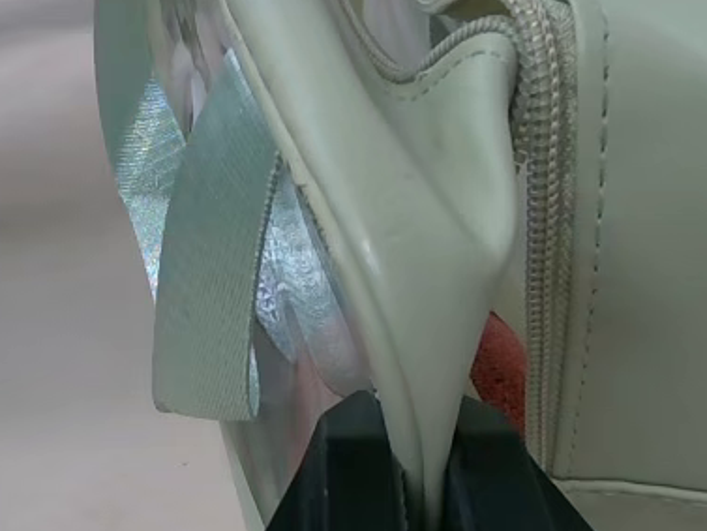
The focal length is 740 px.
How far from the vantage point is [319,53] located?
83 millimetres

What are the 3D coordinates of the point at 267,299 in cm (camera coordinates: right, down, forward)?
(-1.4, 0.6, 12.1)

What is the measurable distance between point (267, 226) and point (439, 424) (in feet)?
0.14

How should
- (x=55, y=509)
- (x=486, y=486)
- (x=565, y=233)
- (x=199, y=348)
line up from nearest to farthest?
(x=486, y=486)
(x=565, y=233)
(x=199, y=348)
(x=55, y=509)

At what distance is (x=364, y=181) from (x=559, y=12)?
0.03 metres

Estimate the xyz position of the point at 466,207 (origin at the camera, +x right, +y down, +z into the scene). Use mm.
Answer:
(12, -6, 80)

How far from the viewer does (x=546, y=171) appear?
8.6 cm

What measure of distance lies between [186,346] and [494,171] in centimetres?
7.8

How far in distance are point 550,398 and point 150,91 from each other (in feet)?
0.47

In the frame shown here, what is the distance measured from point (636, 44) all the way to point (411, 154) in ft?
0.10

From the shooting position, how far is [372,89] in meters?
0.09

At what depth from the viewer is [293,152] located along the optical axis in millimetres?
79

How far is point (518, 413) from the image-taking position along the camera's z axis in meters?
0.11

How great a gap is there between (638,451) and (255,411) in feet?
0.23

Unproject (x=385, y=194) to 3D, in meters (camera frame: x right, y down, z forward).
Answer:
(0.003, -0.007, 0.076)

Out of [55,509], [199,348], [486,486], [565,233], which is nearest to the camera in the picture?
[486,486]

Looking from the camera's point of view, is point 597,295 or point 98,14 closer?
point 597,295

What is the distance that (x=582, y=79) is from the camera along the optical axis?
84 mm

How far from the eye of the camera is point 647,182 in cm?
8.9

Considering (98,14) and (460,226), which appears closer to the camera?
(460,226)

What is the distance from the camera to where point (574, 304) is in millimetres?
94

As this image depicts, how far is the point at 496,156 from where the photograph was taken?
3.18 inches

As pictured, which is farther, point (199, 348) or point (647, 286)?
point (199, 348)
